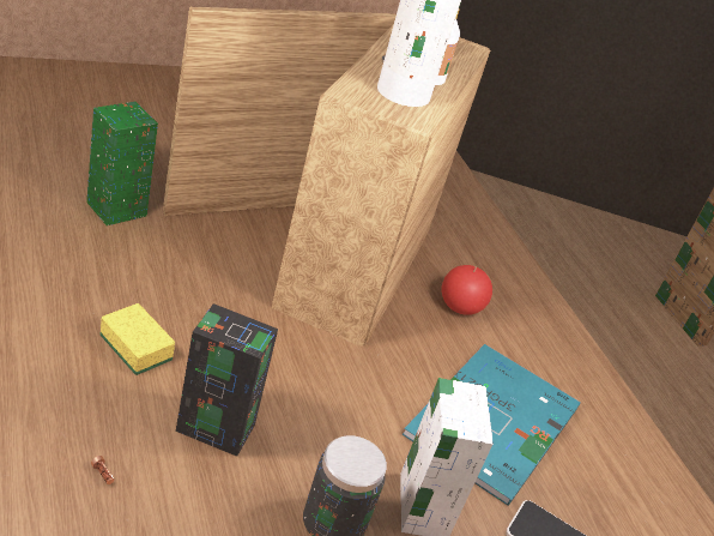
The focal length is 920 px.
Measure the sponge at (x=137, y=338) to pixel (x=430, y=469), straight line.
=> 0.45 m.
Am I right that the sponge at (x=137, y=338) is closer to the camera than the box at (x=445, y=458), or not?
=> Nope.
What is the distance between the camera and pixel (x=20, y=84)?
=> 1.77 m.
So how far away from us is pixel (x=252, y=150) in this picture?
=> 1.54 m.
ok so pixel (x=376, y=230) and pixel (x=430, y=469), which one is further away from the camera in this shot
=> Pixel (x=376, y=230).
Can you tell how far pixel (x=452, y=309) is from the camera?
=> 1.53 m.
